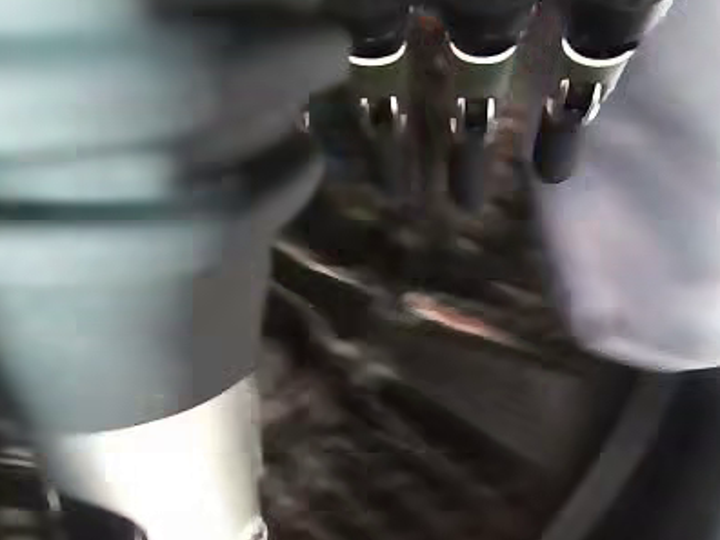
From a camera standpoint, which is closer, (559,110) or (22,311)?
(22,311)

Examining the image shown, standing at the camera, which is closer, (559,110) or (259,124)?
(259,124)

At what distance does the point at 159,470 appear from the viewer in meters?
0.064

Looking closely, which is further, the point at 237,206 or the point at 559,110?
the point at 559,110

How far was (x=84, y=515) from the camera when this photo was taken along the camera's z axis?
6.7 cm

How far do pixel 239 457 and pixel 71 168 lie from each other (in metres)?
0.040

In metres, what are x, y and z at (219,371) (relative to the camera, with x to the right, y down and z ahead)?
(-0.015, 0.011, 0.062)

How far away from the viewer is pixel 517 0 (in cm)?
7.6

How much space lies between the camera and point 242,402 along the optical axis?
6.8cm

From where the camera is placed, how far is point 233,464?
2.76 inches

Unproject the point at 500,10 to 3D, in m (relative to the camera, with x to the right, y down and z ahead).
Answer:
(0.018, -0.033, 0.078)

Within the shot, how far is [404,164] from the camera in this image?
15.5cm

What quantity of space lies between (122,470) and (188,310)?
2.2 cm

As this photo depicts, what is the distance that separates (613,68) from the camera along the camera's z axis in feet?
0.364

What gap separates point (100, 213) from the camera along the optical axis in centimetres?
4.9

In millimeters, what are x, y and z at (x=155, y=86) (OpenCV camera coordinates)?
(-15, -13, 45)

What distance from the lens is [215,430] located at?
2.59 inches

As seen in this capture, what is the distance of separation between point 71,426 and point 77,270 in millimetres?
20
